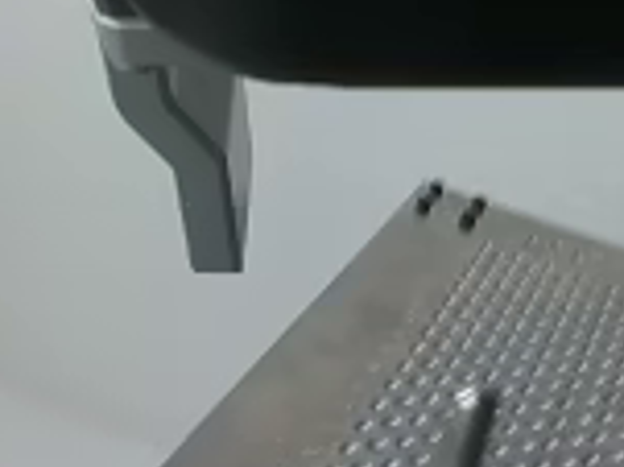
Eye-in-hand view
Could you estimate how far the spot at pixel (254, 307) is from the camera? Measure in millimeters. 1485 millimeters
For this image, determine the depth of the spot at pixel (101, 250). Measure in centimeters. 154.1 centimeters
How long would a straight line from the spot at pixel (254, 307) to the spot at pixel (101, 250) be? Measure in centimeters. 20.7 centimeters
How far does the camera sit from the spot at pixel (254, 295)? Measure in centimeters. 147.9 centimeters
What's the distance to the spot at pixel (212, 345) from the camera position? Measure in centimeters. 152.9 centimeters
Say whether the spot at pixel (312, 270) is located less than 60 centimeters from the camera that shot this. No
